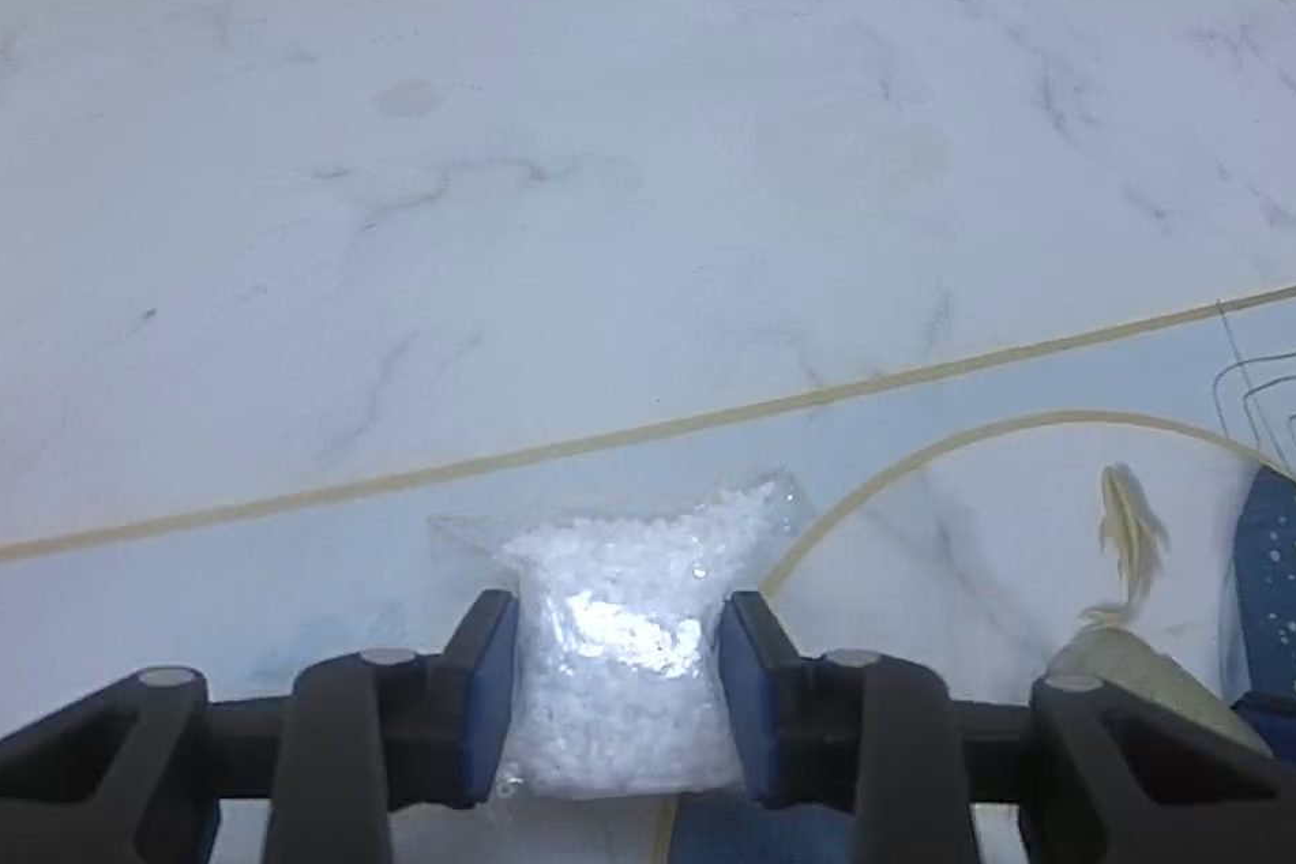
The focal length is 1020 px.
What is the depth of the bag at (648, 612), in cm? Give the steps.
Actual span ≈ 4.7 cm
Edges: (642, 513), (660, 795)
Span in the image = √((660 - 642)² + (795 - 513)²) = 283 px
Distance from the camera = focal length · actual span / span in the image = 1020 · 4.7 / 283 = 16.9 cm
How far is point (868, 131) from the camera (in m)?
0.311
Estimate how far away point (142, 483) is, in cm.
21.8
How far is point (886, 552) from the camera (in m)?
0.227
